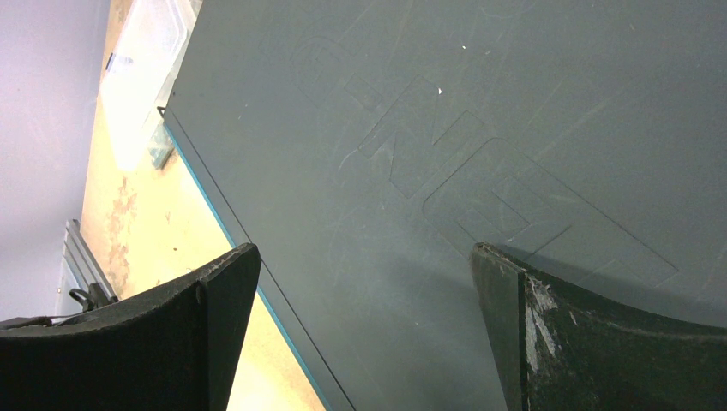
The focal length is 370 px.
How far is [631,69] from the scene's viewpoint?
124 mm

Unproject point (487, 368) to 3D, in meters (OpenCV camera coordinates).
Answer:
(0.047, 0.064, 0.149)

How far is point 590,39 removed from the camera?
0.433 feet

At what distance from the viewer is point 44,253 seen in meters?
0.692

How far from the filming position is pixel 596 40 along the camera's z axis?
0.429 ft

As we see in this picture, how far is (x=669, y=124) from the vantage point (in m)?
0.117

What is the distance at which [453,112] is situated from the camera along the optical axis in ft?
0.542

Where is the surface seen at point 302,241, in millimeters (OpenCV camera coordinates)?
(-40, 18, 221)

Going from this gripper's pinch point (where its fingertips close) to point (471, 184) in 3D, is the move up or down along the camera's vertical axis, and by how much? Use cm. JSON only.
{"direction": "up", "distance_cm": 3.7}

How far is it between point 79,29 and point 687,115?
788mm

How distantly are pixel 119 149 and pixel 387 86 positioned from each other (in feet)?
1.268

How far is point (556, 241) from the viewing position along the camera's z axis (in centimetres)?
13.7

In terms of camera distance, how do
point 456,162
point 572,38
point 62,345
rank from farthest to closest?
point 456,162
point 572,38
point 62,345

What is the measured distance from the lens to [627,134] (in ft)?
0.408

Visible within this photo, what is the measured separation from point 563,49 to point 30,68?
76.0 centimetres

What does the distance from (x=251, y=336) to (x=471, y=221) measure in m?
0.246

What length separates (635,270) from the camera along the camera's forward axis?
4.80 inches

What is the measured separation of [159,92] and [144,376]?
0.363 m

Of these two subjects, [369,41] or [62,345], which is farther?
[369,41]

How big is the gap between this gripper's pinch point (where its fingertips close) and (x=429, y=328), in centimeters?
4.3

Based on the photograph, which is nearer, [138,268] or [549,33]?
[549,33]

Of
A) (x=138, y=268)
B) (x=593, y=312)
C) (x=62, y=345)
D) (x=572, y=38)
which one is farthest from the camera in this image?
(x=138, y=268)

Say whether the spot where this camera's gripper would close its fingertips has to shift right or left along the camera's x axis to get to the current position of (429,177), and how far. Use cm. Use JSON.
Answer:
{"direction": "right", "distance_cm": 2.9}

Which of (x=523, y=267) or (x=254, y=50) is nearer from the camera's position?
(x=523, y=267)

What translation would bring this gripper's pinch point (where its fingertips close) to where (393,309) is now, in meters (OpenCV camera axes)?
(0.013, 0.021, 0.031)

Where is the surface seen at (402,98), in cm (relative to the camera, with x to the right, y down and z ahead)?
(1.6, -5.6, 18.3)

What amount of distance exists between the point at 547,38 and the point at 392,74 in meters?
0.073
